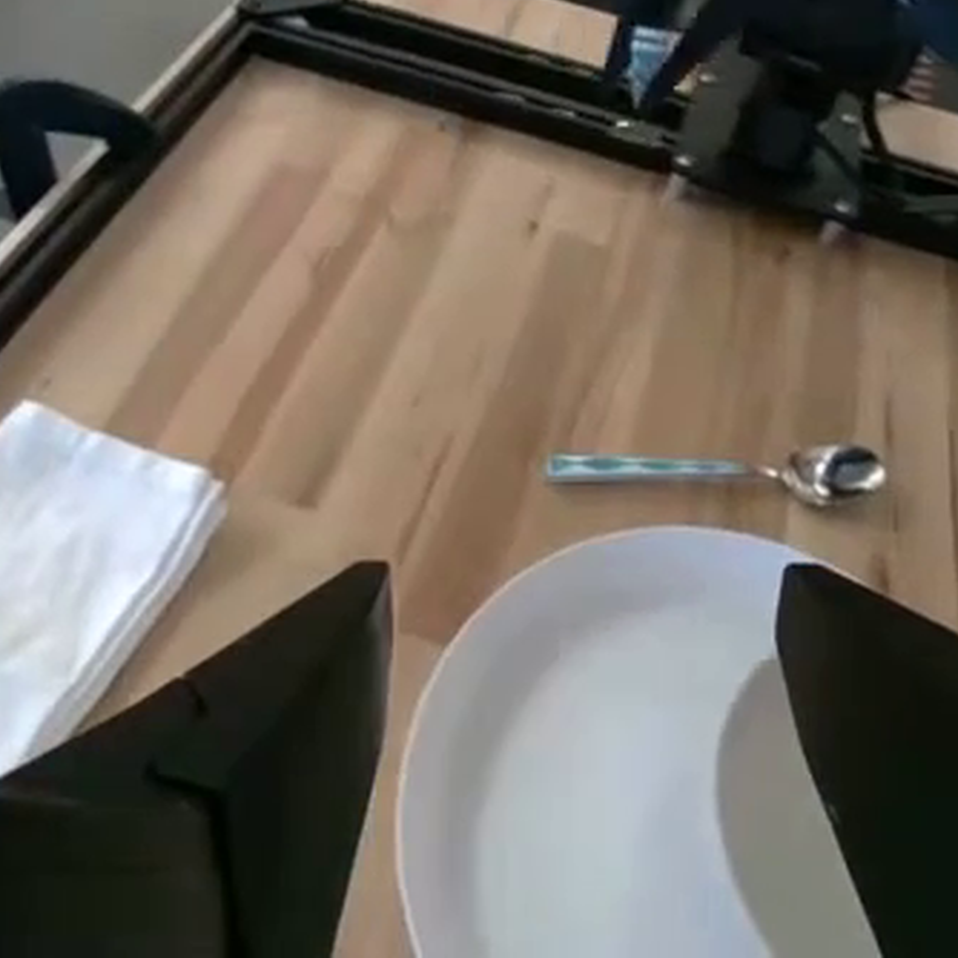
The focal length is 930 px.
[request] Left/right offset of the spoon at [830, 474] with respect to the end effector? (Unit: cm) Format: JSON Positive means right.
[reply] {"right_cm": 15.1}
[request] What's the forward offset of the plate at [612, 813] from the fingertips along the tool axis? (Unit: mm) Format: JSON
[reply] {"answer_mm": 212}
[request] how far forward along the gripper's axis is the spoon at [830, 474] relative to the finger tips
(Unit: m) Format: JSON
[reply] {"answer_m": 0.358}
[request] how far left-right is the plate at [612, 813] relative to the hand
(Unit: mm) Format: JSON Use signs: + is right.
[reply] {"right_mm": 27}
